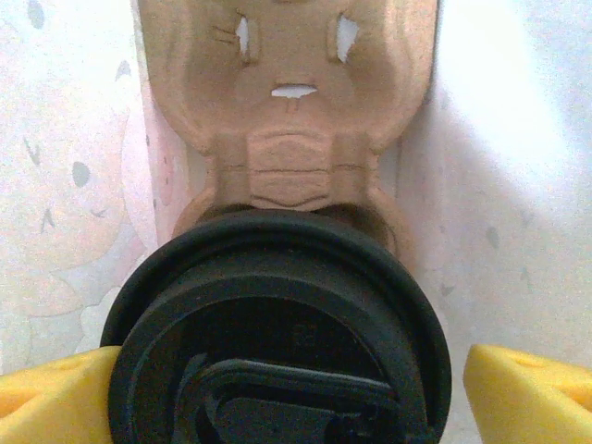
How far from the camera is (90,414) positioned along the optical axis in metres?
0.077

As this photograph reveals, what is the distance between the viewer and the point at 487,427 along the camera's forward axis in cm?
8.5

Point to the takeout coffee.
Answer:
(278, 324)

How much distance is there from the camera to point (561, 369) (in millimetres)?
75

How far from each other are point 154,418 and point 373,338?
0.056 metres

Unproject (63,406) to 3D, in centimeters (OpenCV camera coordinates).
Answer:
(-4.4, 3.4, 6.8)

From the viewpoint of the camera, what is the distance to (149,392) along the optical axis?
8.5 cm

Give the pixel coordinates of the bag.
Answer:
(518, 185)

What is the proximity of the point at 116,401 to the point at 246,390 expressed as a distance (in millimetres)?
30

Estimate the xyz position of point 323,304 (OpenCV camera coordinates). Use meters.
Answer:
(0.006, 0.017, 0.078)

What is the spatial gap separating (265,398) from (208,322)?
0.071 feet

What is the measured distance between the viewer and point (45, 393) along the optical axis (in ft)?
0.220

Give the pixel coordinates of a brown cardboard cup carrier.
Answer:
(288, 92)

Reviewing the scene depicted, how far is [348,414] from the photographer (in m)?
0.083

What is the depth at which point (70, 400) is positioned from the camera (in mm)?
70

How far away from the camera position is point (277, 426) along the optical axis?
0.084 metres

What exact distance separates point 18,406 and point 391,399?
0.251ft
